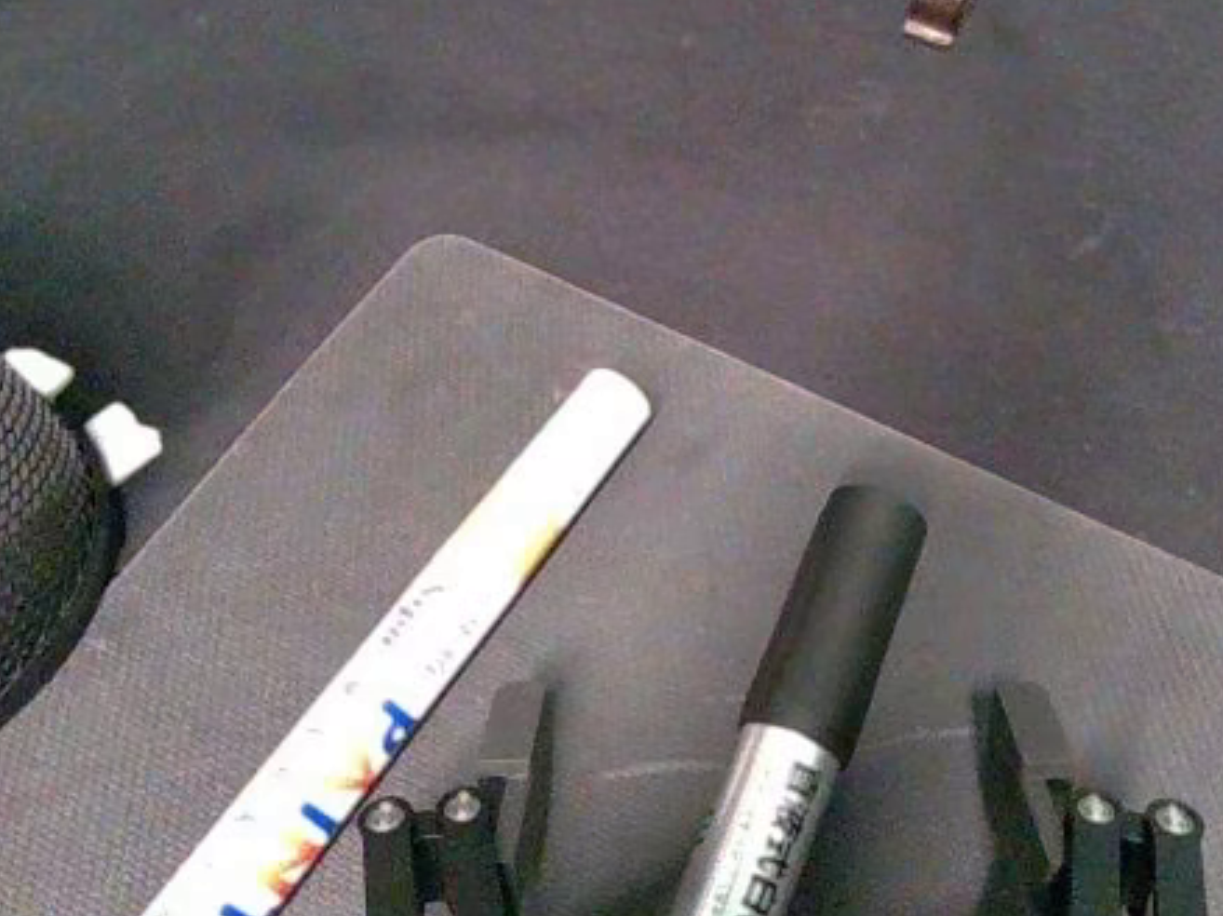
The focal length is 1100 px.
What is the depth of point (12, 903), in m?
0.168
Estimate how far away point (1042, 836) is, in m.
0.140
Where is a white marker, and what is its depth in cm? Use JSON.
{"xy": [227, 892], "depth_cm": 15.8}
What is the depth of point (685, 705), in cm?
18.9
